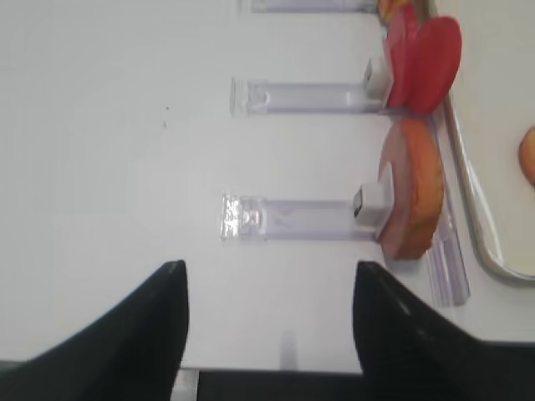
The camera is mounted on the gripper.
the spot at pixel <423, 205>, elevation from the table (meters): 0.091
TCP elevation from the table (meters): 0.195
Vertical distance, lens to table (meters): 0.315
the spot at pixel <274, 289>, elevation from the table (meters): 0.000
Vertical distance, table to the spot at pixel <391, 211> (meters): 0.055
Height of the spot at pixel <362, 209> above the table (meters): 0.037
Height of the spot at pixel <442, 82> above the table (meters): 0.064
